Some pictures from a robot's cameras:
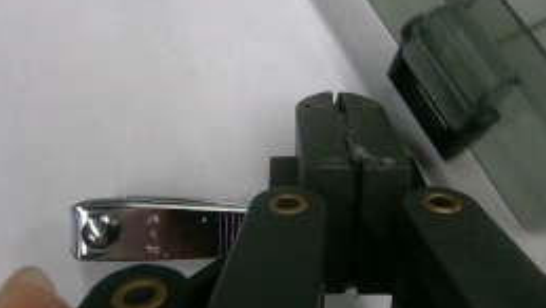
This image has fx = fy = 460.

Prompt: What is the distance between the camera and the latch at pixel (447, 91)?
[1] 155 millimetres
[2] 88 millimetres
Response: 2

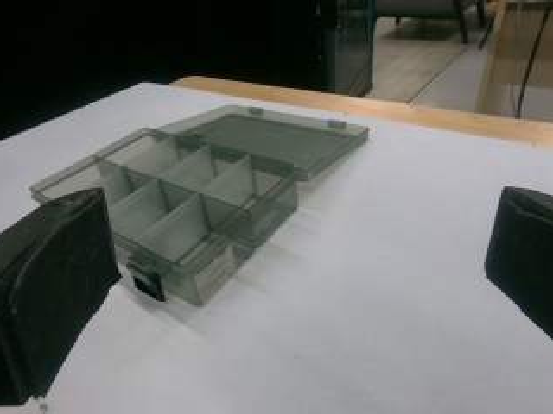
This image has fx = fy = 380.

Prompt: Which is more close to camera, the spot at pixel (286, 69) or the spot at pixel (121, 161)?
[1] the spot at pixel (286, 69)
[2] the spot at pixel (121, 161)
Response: 2

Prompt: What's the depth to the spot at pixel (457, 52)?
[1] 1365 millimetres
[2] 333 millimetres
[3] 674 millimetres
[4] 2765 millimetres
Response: 4

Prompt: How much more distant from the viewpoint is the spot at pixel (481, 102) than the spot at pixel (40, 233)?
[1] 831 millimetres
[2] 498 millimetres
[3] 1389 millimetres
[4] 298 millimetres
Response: 3

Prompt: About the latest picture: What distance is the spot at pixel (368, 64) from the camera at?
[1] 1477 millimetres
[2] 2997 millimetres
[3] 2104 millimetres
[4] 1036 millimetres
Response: 3

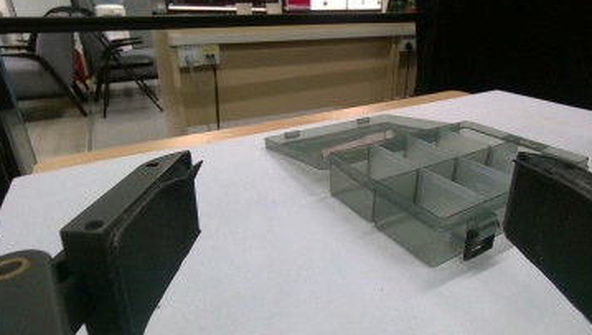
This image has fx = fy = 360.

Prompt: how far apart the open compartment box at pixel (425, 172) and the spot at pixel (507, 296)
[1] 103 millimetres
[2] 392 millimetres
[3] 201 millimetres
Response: 1

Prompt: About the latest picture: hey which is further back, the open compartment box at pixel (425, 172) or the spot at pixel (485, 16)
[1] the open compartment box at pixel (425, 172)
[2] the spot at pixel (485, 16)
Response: 2

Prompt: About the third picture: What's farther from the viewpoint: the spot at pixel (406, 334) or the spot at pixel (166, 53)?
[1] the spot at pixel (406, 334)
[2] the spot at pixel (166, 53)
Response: 2

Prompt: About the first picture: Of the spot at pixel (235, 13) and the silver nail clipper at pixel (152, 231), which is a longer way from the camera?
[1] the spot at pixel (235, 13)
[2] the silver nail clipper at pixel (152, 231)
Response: 1

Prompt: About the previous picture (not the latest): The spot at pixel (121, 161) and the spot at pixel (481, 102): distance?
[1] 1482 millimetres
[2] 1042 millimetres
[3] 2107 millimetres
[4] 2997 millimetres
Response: 1

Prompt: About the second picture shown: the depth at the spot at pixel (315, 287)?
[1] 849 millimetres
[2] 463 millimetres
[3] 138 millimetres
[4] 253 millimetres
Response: 4

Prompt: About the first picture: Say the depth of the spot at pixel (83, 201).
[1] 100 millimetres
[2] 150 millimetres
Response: 1

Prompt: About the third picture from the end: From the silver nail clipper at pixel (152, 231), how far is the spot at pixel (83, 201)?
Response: 18 millimetres

